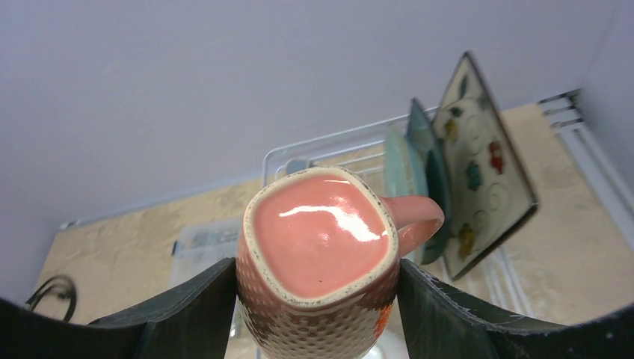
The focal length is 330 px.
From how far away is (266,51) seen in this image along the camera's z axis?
0.459 meters

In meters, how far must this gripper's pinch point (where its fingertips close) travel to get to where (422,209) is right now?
0.054

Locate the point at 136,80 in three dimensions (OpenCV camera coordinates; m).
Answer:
(-0.282, -0.156, 0.486)

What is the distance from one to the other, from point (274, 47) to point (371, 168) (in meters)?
0.266

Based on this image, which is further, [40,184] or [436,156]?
[40,184]

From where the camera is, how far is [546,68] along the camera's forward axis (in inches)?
20.19

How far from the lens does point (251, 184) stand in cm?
67.9

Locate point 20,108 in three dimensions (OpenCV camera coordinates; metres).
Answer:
(-0.487, -0.120, 0.517)

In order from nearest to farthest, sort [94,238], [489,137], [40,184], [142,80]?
[489,137] → [142,80] → [40,184] → [94,238]

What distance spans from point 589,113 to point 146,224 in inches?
34.87

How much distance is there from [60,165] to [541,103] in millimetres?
921

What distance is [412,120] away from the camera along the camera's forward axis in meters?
0.417

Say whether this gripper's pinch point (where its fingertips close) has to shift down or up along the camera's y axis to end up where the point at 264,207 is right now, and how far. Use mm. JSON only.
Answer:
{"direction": "up", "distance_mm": 27}

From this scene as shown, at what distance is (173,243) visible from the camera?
0.665 metres

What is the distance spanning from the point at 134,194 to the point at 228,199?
0.769 ft

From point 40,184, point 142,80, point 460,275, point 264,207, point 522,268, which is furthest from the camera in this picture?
point 40,184

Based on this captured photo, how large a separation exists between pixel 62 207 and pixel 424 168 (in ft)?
2.728

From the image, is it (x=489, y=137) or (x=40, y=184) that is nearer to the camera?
(x=489, y=137)

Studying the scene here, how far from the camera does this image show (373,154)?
2.026 ft

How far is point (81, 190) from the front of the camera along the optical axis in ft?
2.315

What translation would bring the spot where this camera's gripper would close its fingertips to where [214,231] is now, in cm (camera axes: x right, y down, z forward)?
(-19.9, 5.3, 45.4)

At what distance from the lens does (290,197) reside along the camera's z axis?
0.119m

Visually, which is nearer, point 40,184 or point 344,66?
point 344,66

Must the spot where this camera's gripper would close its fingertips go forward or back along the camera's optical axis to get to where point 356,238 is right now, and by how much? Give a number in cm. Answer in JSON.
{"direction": "back", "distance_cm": 3.5}

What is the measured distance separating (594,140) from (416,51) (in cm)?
33.3

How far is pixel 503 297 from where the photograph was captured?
430mm

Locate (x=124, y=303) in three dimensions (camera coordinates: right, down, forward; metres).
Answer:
(-0.389, 0.234, 0.630)
